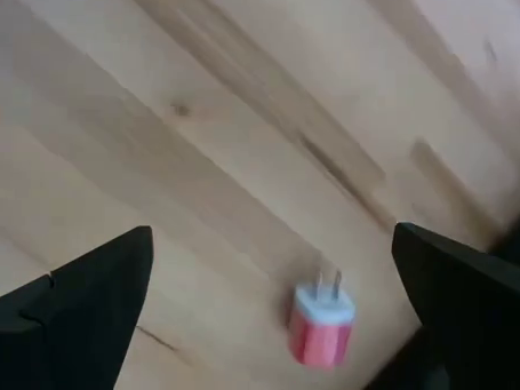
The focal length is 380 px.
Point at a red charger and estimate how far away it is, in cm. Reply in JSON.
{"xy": [322, 313], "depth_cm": 19.4}
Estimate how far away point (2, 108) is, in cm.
16.2
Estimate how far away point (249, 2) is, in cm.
17.4
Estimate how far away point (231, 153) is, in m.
0.19
